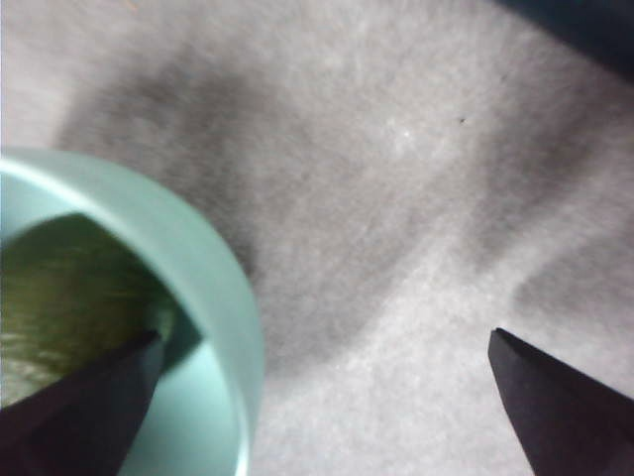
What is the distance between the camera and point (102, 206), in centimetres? 9 cm
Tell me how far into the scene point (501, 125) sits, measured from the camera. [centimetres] 12 cm
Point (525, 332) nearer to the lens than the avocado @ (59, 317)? No
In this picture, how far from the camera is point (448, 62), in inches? 5 in
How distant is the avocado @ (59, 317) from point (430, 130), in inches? 4 in
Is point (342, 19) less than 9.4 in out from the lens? Yes
